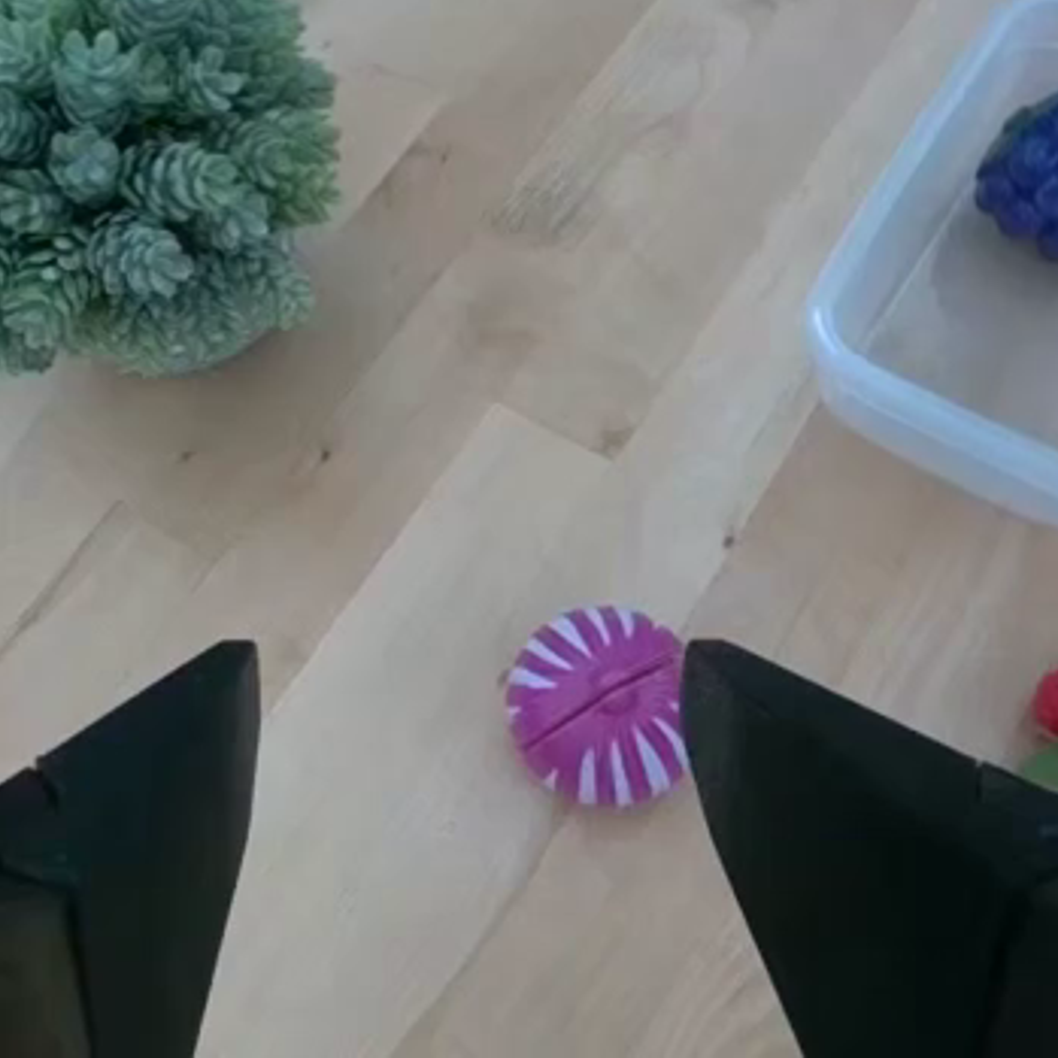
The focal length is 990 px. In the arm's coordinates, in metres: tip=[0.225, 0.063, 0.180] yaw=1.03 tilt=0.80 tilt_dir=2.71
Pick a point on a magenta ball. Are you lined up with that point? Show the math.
Magenta ball: pixel (595, 674)
Spot straight below the gripper: (498, 871)
Gap right in the image ≈ 0.029 m
Gap up in the image ≈ 0.045 m
Image right, in the arm's axes = (cos(yaw), sin(yaw)) = (cos(1.03), sin(1.03)) = (0.515, 0.857)
Image up, in the arm's axes = (-sin(yaw), cos(yaw)) = (-0.857, 0.515)
Move = gap right × image right + gap up × image up = 0.029 × (0.515, 0.857) + 0.045 × (-0.857, 0.515) = (-0.024, 0.048) m
Goal = tip + move = (0.225, 0.063) + (-0.024, 0.048) = (0.201, 0.111) m
Length of the move = √((-0.024)² + 0.048²) = 0.054 m
Lined up (within 0.02 m)? 0.054 ≥ 0.02, so no
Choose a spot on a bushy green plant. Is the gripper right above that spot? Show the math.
Bushy green plant: pixel (89, 177)
Spot straight below the gripper: (498, 871)
Gap right in the image ≈ -0.096 m
Gap up in the image ≈ 0.157 m
Image right, in the arm's axes = (cos(yaw), sin(yaw)) = (cos(1.03), sin(1.03)) = (0.515, 0.857)
Image up, in the arm's axes = (-sin(yaw), cos(yaw)) = (-0.857, 0.515)
Move = gap right × image right + gap up × image up = -0.096 × (0.515, 0.857) + 0.157 × (-0.857, 0.515) = (-0.184, -0.001) m
Goal = tip + move = (0.225, 0.063) + (-0.184, -0.001) = (0.041, 0.062) m
Length of the move = √((-0.184)² + (-0.001)²) = 0.184 m
Lined up (within 0.02 m)? 0.184 ≥ 0.02, so no
